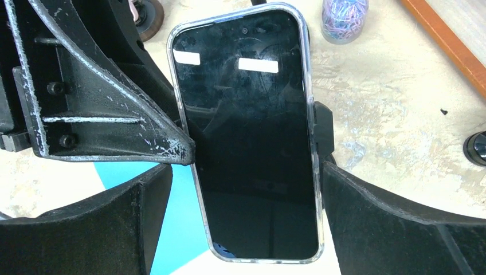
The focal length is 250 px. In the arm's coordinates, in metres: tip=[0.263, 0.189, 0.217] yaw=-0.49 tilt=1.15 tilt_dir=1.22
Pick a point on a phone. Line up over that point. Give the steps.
Phone: pixel (238, 51)
Where the gripper would land: (245, 167)
Gap right in the picture ~ 0.007 m (measured in the arm's xy plane; from this camera angle, the point appears left of the landing spot)
Gap up in the picture ~ 0.055 m
Picture right, in the arm's axes = (cos(yaw), sin(yaw)) = (cos(-0.49), sin(-0.49)) = (0.882, -0.471)
Picture up, in the arm's axes = (-sin(yaw), cos(yaw)) = (0.471, 0.882)
Move = gap right * picture right + gap up * picture up = 0.007 * (0.882, -0.471) + 0.055 * (0.471, 0.882) = (0.032, 0.045) m
New position = tip + move = (0.263, 0.189) + (0.032, 0.045) = (0.295, 0.234) m
Length of the move = sqrt(0.032**2 + 0.045**2) = 0.055 m
Lined up before the move (within 0.02 m)? 0.055 >= 0.02, so no
